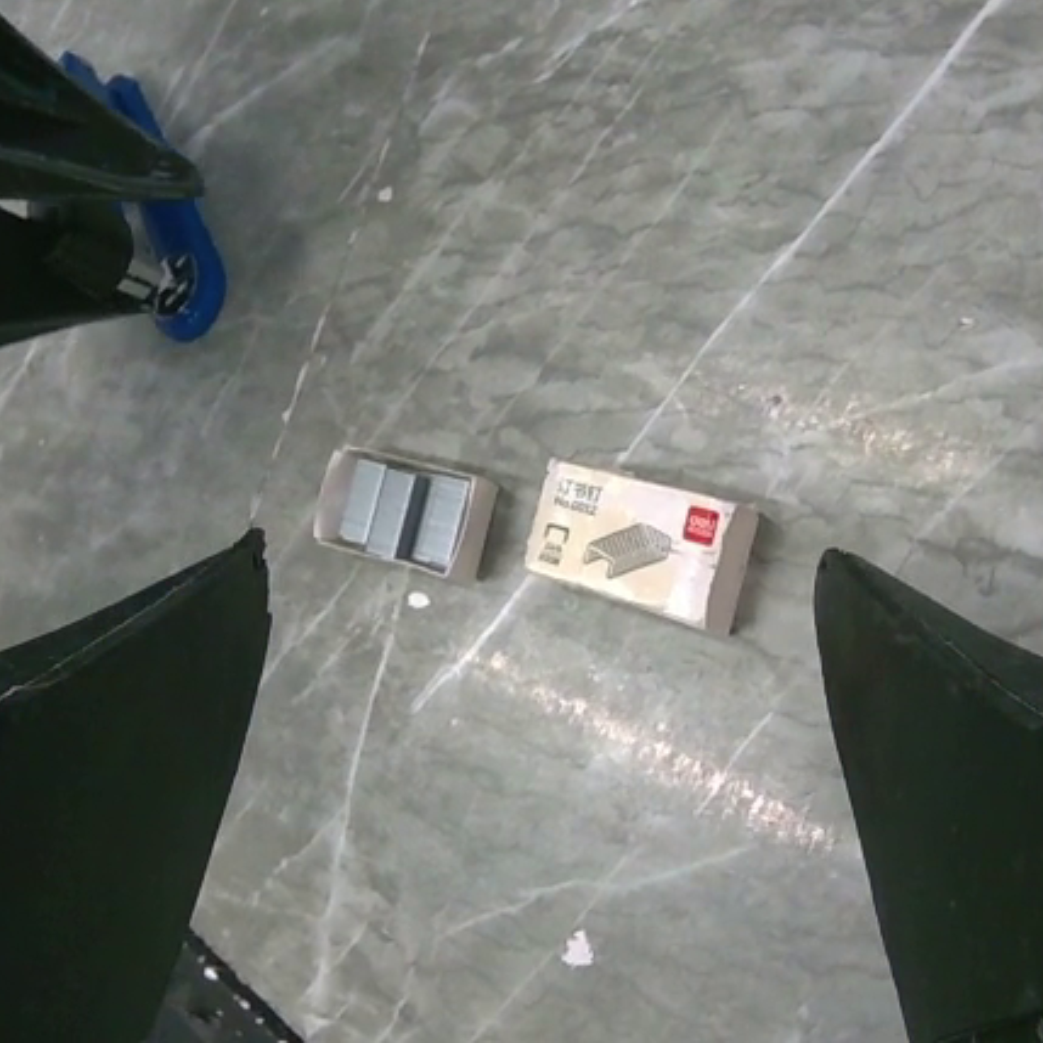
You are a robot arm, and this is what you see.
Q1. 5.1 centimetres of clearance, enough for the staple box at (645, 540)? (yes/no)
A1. Yes.

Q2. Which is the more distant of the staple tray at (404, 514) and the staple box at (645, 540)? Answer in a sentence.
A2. Of the staple tray at (404, 514) and the staple box at (645, 540), the more remote from the camera is the staple tray.

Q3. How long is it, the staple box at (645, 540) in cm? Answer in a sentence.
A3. The real-world length of the staple box at (645, 540) comes to approximately 5.6 centimetres.

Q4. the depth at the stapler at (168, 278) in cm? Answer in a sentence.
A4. Seen from the camera, the stapler at (168, 278) lies at a depth of 36.7 centimetres.

